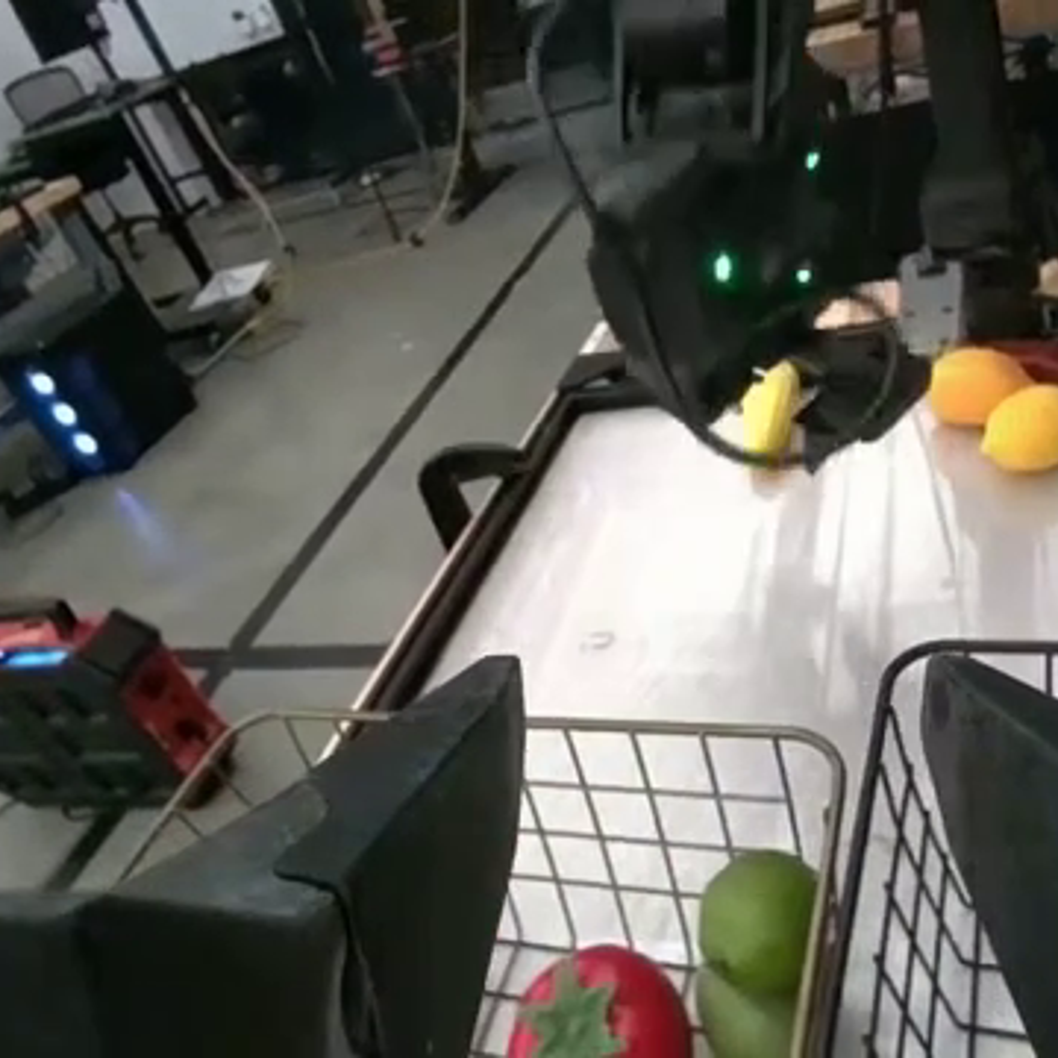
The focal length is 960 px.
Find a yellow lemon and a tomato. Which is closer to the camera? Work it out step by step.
Yellow lemon: pixel (1041, 421), depth ≈ 59.2 cm
Tomato: pixel (603, 1009), depth ≈ 33.6 cm
Depths: 33.6 < 59.2
Closer: tomato
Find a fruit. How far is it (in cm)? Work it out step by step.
Pixel: (759, 894)
Edge pixels: (745, 989), (765, 852)
Apparent span = √((765 − 745)² + (989 − 852)²) = 138 px
True span ≈ 4.8 cm
Depth = focal length × true span ÷ apparent span = 960 × 4.8 ÷ 138 = 33.4 cm
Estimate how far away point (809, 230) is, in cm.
42.3
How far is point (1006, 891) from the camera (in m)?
0.087
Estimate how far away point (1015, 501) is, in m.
0.600
